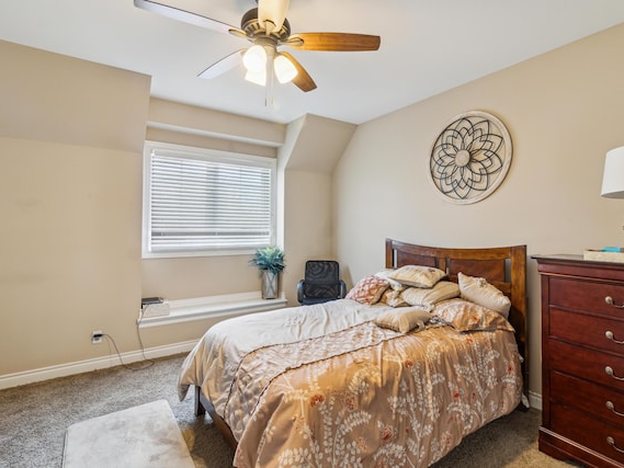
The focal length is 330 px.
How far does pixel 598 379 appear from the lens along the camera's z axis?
68.0 inches

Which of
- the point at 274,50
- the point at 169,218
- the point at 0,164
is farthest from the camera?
the point at 169,218

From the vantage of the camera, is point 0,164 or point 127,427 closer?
point 127,427

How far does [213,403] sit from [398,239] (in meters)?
2.47

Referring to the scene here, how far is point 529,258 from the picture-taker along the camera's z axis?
2491 millimetres

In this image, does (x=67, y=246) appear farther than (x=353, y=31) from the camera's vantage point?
Yes

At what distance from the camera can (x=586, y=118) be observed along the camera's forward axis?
2.21 m

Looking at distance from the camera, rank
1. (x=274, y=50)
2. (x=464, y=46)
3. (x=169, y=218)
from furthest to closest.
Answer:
(x=169, y=218), (x=464, y=46), (x=274, y=50)

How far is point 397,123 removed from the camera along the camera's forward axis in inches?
143

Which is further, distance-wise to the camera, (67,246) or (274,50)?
(67,246)

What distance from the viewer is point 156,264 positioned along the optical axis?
12.7ft

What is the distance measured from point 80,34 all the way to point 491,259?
3.50m

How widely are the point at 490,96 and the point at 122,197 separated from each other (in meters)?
3.61

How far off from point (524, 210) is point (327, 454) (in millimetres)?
2293

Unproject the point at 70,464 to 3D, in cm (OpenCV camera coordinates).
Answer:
(-137, 132, 194)

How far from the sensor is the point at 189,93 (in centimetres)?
337

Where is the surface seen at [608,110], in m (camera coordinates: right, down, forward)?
(1.99, -0.83, 2.11)

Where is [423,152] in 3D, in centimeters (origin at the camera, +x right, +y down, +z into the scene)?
(116, -84, 333)

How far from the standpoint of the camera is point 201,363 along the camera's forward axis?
2230mm

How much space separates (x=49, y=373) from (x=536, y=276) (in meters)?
4.26

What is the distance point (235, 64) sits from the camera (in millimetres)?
2141

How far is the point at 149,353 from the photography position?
138 inches

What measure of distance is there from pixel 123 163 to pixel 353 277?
2.90 m
